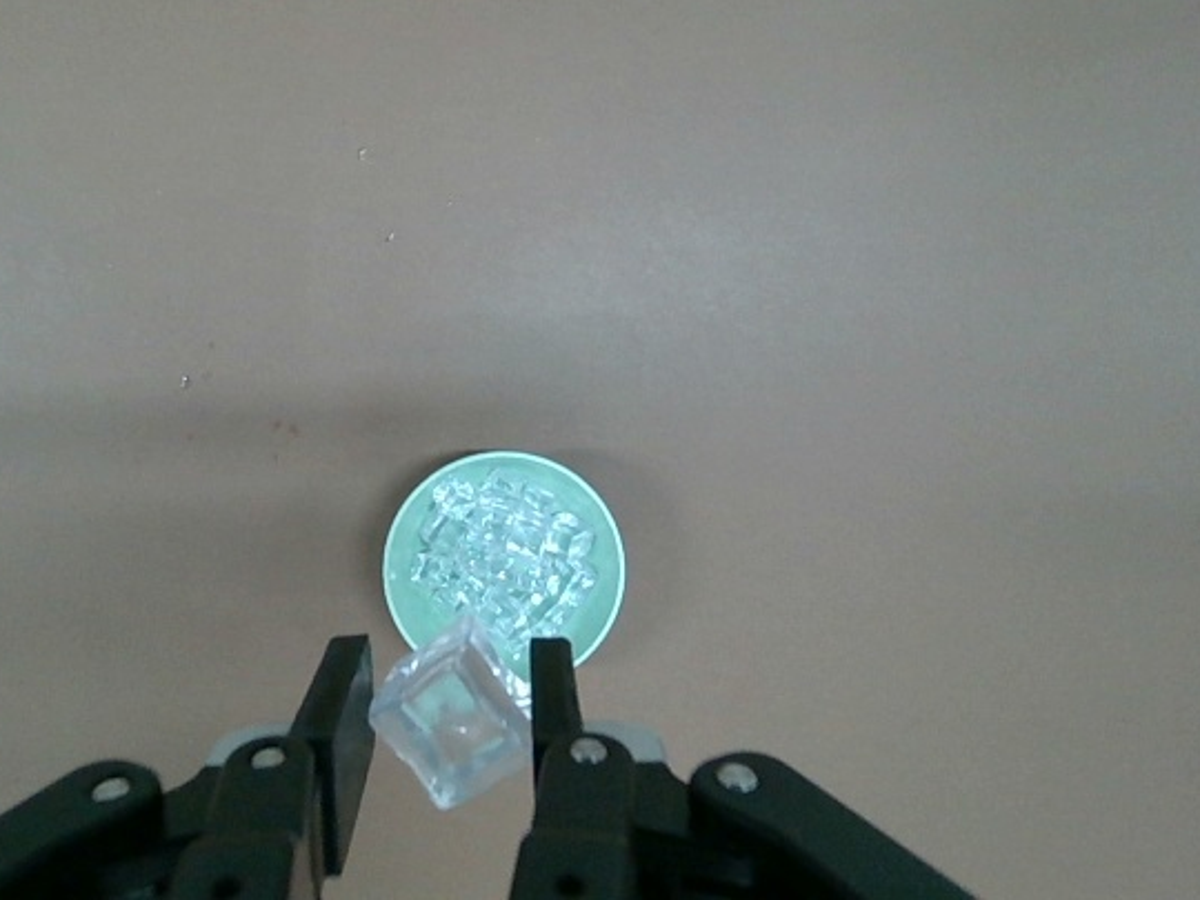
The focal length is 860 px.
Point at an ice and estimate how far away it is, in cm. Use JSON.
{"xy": [447, 710], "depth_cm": 15.9}
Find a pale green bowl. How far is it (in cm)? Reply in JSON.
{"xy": [418, 616], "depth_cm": 49.9}
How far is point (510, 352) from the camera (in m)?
0.527
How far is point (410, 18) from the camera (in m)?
0.521
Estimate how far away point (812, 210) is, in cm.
52.3
